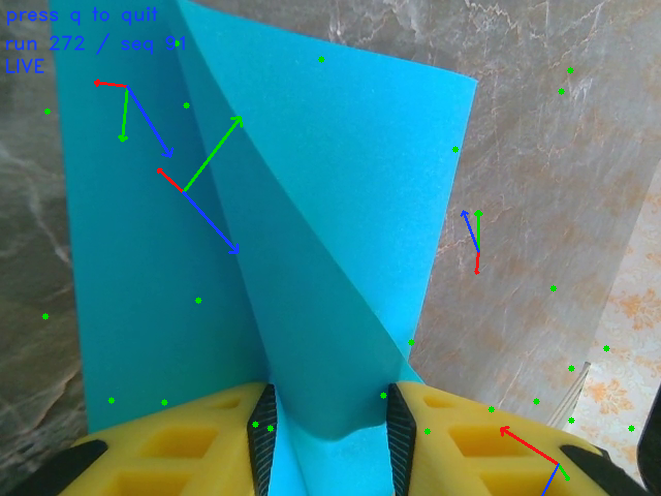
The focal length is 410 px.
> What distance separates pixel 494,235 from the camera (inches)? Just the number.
6.4
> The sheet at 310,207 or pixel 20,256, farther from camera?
sheet at 310,207
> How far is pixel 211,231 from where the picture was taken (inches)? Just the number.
2.7
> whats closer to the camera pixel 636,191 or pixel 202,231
pixel 202,231
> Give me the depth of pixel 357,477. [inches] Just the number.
4.4
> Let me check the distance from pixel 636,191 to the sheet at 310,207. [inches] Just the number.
17.5
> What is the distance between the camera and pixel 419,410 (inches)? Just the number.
2.9
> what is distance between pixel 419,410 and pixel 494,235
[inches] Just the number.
4.3
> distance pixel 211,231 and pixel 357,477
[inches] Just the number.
3.3
